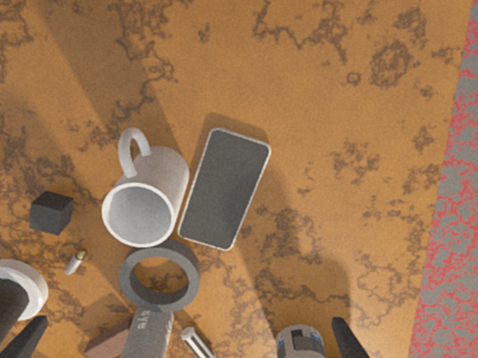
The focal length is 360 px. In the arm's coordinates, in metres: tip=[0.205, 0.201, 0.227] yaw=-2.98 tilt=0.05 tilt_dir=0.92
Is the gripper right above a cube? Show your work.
Cube: at (51, 212)
Going straight down, the gripper lands at: (222, 113)
Gap right in the picture ≈ -0.192 m
Gap up in the picture ≈ -0.109 m
Picture right, in the arm's axes = (cos(yaw), sin(yaw)) = (cos(-2.98), sin(-2.98)) = (-0.987, -0.161)
Picture up, in the arm's axes = (-sin(yaw), cos(yaw)) = (0.161, -0.987)
Move = gap right × picture right + gap up × picture up = -0.192 × (-0.987, -0.161) + (-0.109) × (0.161, -0.987) = (0.172, 0.138) m
Target = tip + move = (0.205, 0.201) + (0.172, 0.138) = (0.377, 0.339) m
Distance to move = √(0.172² + 0.138²) = 0.221 m
Lined up (within 0.02 m)? 0.221 ≥ 0.02, so no
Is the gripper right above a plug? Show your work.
Plug: at (75, 261)
Going straight down, the gripper lands at: (222, 113)
Gap right in the picture ≈ -0.185 m
Gap up in the picture ≈ -0.192 m
Picture right, in the arm's axes = (cos(yaw), sin(yaw)) = (cos(-2.98), sin(-2.98)) = (-0.987, -0.161)
Picture up, in the arm's axes = (-sin(yaw), cos(yaw)) = (0.161, -0.987)
Move = gap right × picture right + gap up × picture up = -0.185 × (-0.987, -0.161) + (-0.192) × (0.161, -0.987) = (0.152, 0.219) m
Target = tip + move = (0.205, 0.201) + (0.152, 0.219) = (0.357, 0.420) m
Distance to move = √(0.152² + 0.219²) = 0.267 m
Lined up (within 0.02 m)? 0.267 ≥ 0.02, so no
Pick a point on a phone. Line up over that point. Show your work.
Phone: at (223, 187)
Going straight down, the gripper lands at: (222, 113)
Gap right in the picture ≈ 0.002 m
Gap up in the picture ≈ -0.084 m
Picture right, in the arm's axes = (cos(yaw), sin(yaw)) = (cos(-2.98), sin(-2.98)) = (-0.987, -0.161)
Picture up, in the arm's axes = (-sin(yaw), cos(yaw)) = (0.161, -0.987)
Move = gap right × picture right + gap up × picture up = 0.002 × (-0.987, -0.161) + (-0.084) × (0.161, -0.987) = (-0.015, 0.083) m
Target = tip + move = (0.205, 0.201) + (-0.015, 0.083) = (0.190, 0.284) m
Distance to move = √((-0.015)² + 0.083²) = 0.084 m
Lined up already (within 0.02 m)? 0.084 ≥ 0.02, so no
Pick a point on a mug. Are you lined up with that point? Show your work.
Mug: at (143, 205)
Going straight down, the gripper lands at: (222, 113)
Gap right in the picture ≈ -0.086 m
Gap up in the picture ≈ -0.097 m
Picture right, in the arm's axes = (cos(yaw), sin(yaw)) = (cos(-2.98), sin(-2.98)) = (-0.987, -0.161)
Picture up, in the arm's axes = (-sin(yaw), cos(yaw)) = (0.161, -0.987)
Move = gap right × picture right + gap up × picture up = -0.086 × (-0.987, -0.161) + (-0.097) × (0.161, -0.987) = (0.069, 0.110) m
Target = tip + move = (0.205, 0.201) + (0.069, 0.110) = (0.274, 0.311) m
Distance to move = √(0.069² + 0.110²) = 0.130 m
Lined up (within 0.02 m)? 0.130 ≥ 0.02, so no
